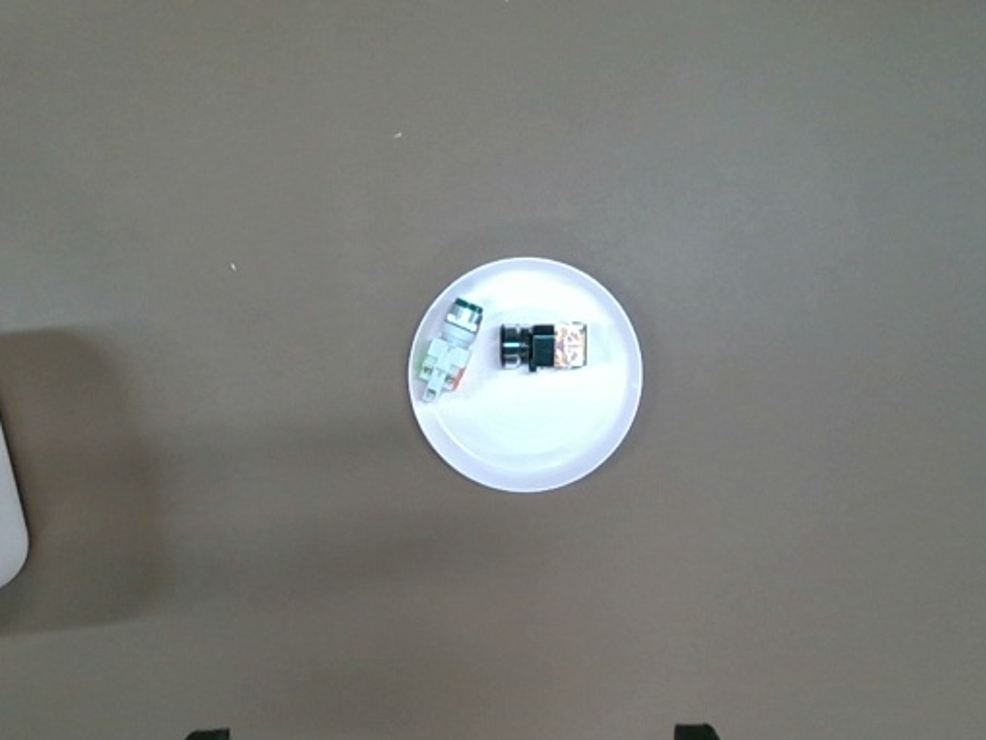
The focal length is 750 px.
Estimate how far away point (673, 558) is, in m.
0.635
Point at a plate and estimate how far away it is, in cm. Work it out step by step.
Position in the image: (518, 431)
Edges: (524, 258), (524, 491)
Apparent size = 491 - 258 = 233 px
Actual size ≈ 18.5 cm
Depth = focal length * actual size / apparent size = 750 * 18.5 / 233 = 59.5 cm
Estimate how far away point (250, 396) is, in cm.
62.0
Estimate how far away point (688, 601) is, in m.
0.641
